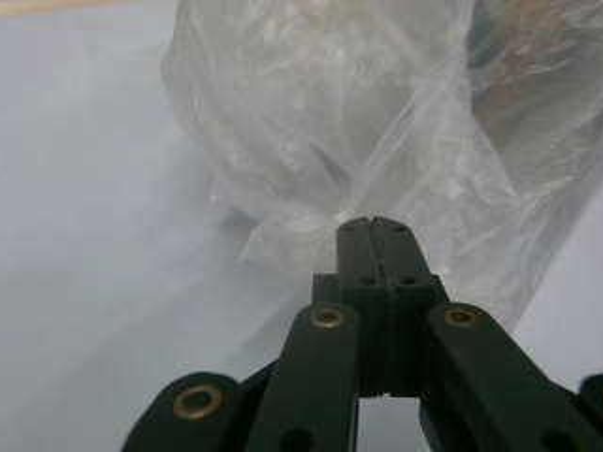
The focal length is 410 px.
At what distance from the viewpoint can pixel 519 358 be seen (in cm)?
5.8

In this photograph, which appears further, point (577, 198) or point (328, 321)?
point (577, 198)

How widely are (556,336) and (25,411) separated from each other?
208mm

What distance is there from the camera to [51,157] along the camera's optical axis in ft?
0.68

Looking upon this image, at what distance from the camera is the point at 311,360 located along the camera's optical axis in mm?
61

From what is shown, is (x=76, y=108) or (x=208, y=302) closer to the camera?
(x=208, y=302)

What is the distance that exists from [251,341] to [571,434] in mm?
126

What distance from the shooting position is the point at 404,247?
9.2 cm

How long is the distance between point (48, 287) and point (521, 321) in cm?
19.9

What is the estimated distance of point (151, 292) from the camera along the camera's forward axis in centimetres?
16.6

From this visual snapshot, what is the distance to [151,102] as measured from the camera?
247mm

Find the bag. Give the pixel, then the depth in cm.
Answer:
(385, 113), 12.8 cm

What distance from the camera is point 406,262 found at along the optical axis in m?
0.09

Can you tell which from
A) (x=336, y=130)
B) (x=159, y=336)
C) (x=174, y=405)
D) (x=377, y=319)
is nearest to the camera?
(x=174, y=405)

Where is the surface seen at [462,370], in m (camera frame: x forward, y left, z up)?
(0.057, -0.023, -0.021)

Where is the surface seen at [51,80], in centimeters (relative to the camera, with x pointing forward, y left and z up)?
(24.6, 14.4, 8.4)

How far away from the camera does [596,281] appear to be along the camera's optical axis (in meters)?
0.20

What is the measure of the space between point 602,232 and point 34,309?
288 millimetres
